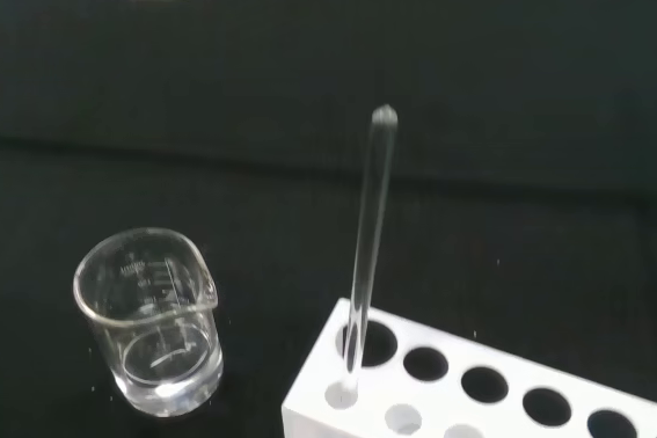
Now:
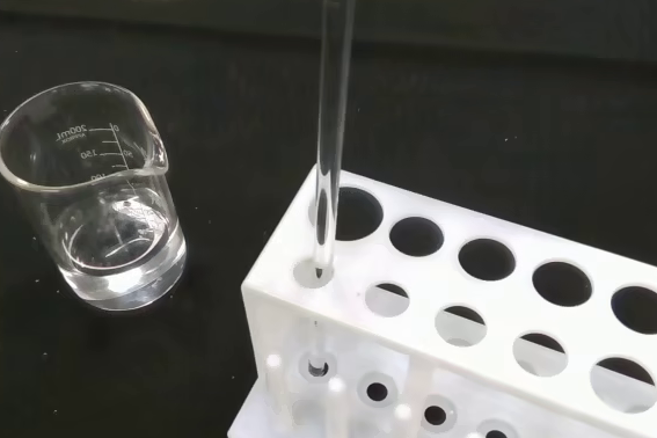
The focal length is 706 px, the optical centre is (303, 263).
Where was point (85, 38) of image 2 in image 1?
[129, 166]
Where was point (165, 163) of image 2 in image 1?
[214, 298]
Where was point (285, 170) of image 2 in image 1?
[307, 287]
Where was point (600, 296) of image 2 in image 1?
[578, 417]
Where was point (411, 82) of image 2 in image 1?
[415, 208]
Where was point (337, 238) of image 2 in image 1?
[362, 366]
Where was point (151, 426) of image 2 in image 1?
out of view
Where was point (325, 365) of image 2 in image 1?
out of view
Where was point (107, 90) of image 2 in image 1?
[168, 236]
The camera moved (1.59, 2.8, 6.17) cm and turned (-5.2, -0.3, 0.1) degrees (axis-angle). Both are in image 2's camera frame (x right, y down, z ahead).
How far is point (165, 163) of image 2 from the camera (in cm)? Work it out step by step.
In image 1: (214, 298)
Lens distortion: small
With the camera's turn undone = (214, 298) rotated by (5.2, 0.3, -0.1) degrees = (218, 234)
Disparity in y = 234 - 163 = 71 px
Pixels from centre = 234 - 263 = -29 px
Depth = (focal length × move down - pixels from centre × move ahead) / disparity = (706 × 2.8 - (-29) × 6.17) / 71 = (1976.8 - (-178.93)) / 71 = 2155.73 / 71 = 30.4 cm
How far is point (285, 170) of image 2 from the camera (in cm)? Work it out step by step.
In image 1: (307, 287)
Lens distortion: small
With the camera's turn undone = (307, 287) rotated by (5.2, 0.3, -0.1) degrees = (311, 223)
Disparity in y = 223 - 170 = 53 px
Pixels from centre = 223 - 263 = -40 px
Depth = (focal length × move down - pixels from centre × move ahead) / disparity = (706 × 2.8 - (-40) × 6.17) / 53 = (1976.8 - (-246.8)) / 53 = 2223.6 / 53 = 42.0 cm
